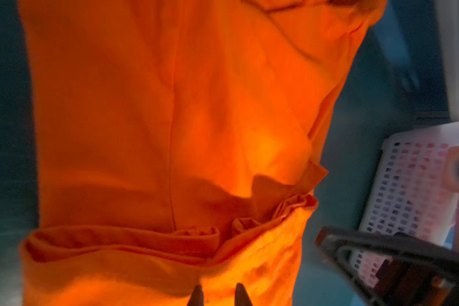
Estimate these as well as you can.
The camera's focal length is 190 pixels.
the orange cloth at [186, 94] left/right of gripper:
left
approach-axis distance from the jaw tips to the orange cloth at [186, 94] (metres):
0.04
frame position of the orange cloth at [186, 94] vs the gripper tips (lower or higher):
higher
